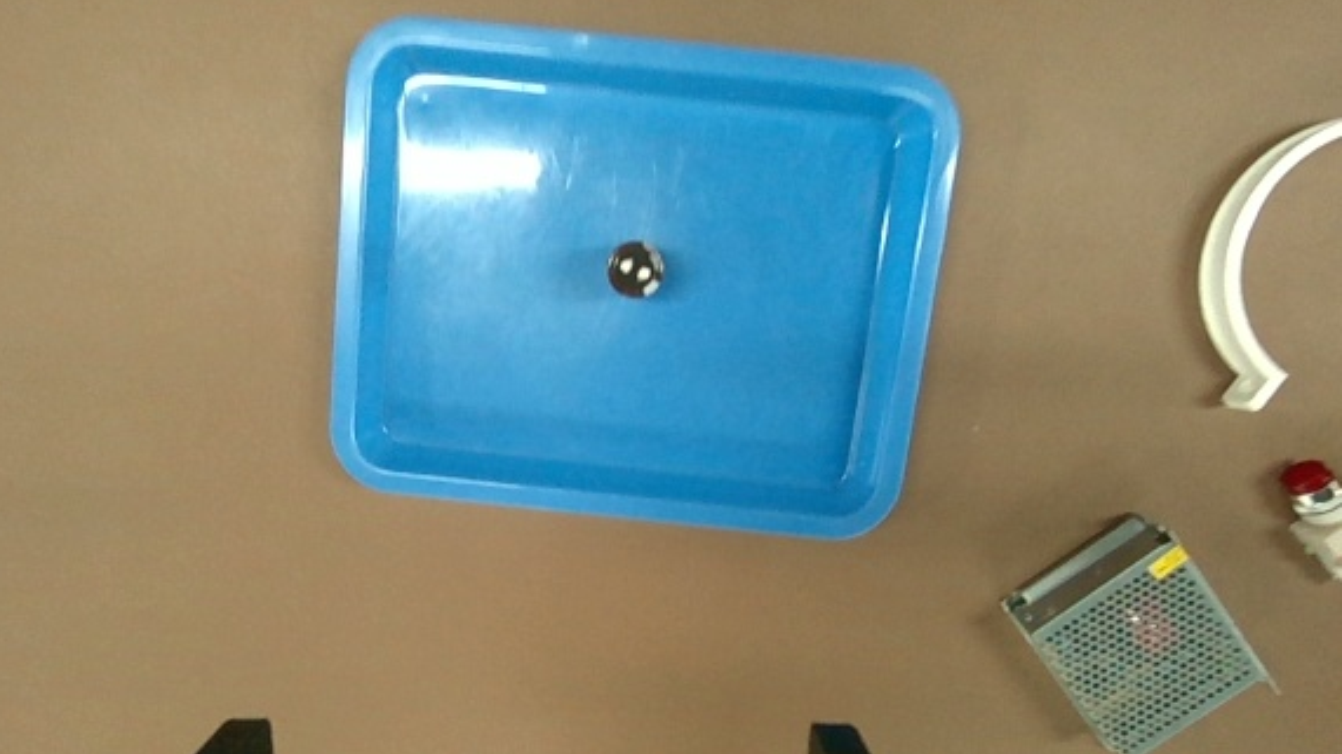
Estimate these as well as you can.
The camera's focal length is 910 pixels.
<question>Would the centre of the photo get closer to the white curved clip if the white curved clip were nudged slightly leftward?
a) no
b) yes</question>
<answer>b)</answer>
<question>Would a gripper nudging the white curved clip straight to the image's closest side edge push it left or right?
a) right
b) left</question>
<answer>a)</answer>
